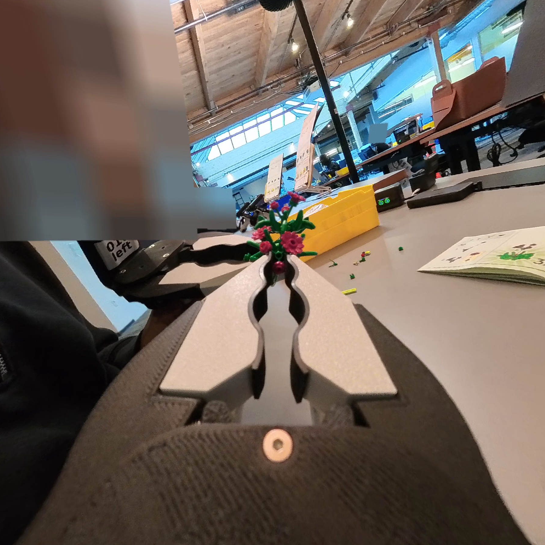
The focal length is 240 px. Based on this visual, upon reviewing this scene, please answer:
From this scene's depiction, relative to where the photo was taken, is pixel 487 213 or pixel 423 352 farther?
pixel 487 213

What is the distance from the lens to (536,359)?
15.9 centimetres

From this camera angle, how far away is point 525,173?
1.606 feet

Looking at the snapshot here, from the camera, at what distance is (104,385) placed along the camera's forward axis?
0.267 meters

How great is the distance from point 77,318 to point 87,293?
13.599 feet

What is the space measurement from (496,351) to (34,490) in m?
0.336

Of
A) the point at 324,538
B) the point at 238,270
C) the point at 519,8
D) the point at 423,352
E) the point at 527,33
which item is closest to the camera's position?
the point at 324,538

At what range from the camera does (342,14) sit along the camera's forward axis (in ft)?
15.527

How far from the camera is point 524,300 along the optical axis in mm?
208

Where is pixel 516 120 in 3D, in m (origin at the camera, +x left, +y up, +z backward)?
(-1.546, 0.957, -1.519)

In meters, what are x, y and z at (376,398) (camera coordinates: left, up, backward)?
(-0.027, -0.033, -0.062)

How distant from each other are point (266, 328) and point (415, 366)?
323 millimetres

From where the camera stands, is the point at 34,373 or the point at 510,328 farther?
the point at 34,373

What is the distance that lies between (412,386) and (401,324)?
0.214 metres

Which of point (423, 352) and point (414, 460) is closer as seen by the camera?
point (414, 460)

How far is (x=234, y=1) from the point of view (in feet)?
10.740

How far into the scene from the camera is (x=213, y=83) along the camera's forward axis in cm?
503.0

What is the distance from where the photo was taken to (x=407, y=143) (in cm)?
216.4

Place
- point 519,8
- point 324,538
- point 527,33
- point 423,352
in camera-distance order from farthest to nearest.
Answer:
point 519,8 → point 527,33 → point 423,352 → point 324,538

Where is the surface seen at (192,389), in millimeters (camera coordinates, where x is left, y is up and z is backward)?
(21, -31, -64)

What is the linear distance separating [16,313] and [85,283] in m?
4.312

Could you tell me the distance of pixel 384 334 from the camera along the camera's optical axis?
0.079 meters

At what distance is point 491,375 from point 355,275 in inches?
10.16
